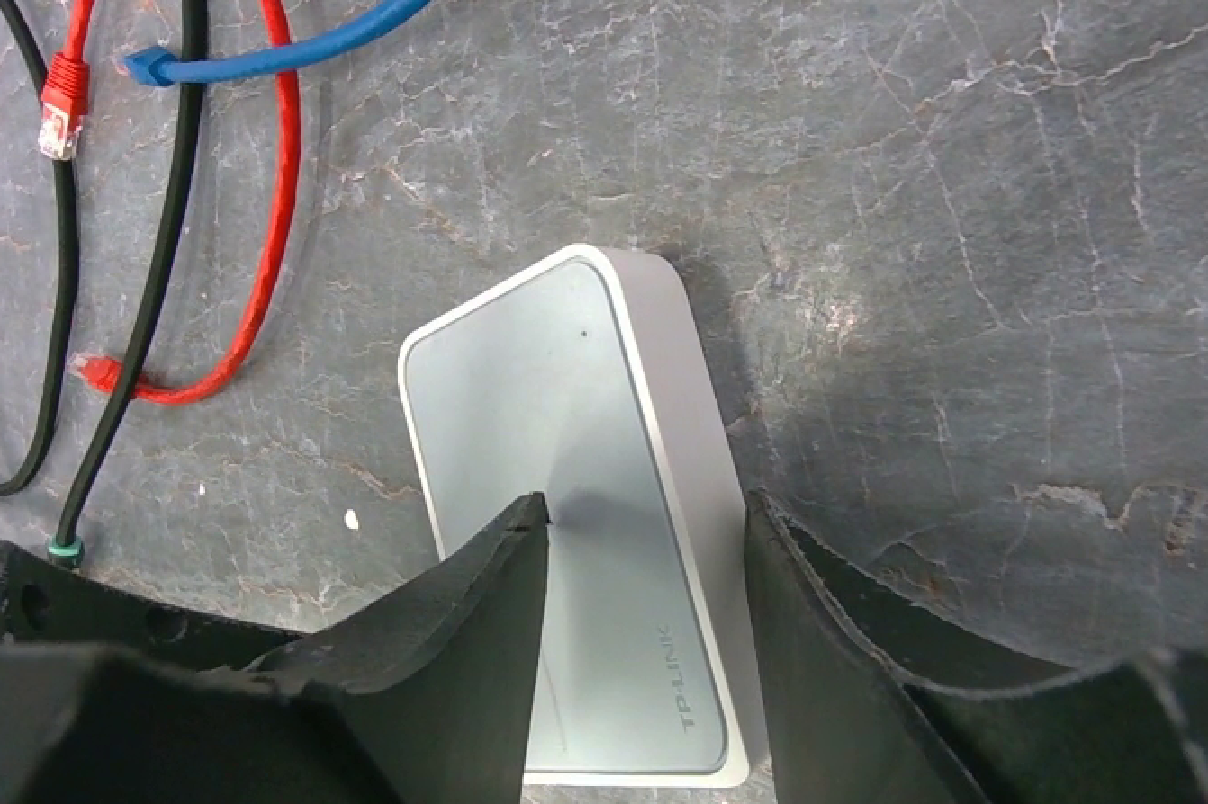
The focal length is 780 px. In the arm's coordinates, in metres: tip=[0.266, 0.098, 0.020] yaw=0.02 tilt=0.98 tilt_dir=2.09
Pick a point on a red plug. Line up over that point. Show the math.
Red plug: pixel (65, 92)
Spot straight below the gripper: (647, 509)
Gap right in the image ≈ -0.297 m
Gap up in the image ≈ 0.140 m
Image right, in the arm's axes = (cos(yaw), sin(yaw)) = (cos(0.02), sin(0.02)) = (1.000, 0.020)
Image up, in the arm's axes = (-sin(yaw), cos(yaw)) = (-0.020, 1.000)
Move = gap right × image right + gap up × image up = -0.297 × (1.000, 0.020) + 0.140 × (-0.020, 1.000) = (-0.300, 0.134) m
New position = tip + move = (0.266, 0.098) + (-0.300, 0.134) = (-0.034, 0.232) m
Distance to move = √((-0.300)² + 0.134²) = 0.329 m
Lined up already (within 0.02 m)? 0.329 ≥ 0.02, so no
